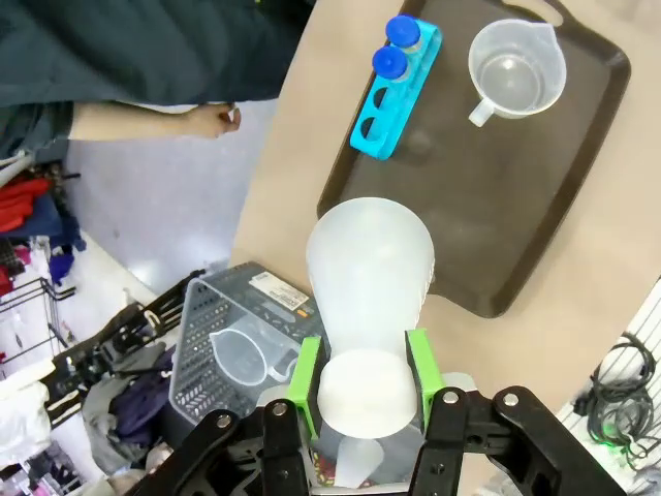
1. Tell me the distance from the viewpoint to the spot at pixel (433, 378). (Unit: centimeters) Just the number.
12
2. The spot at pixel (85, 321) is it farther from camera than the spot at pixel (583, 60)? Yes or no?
Yes.
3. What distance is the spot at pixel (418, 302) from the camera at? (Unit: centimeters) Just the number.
19
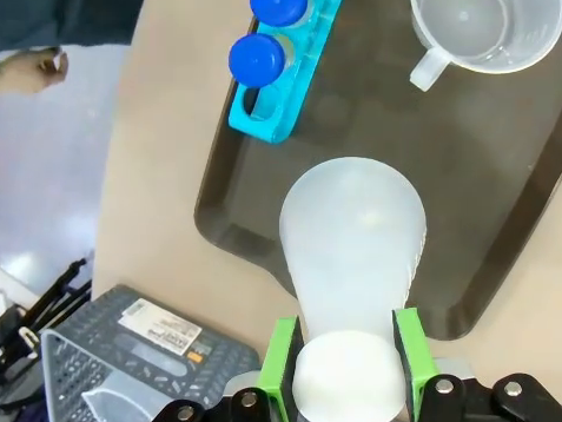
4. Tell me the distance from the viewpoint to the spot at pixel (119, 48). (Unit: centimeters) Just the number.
139
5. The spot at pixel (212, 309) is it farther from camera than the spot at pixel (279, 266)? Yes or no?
Yes.
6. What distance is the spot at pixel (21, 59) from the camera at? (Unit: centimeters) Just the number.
50
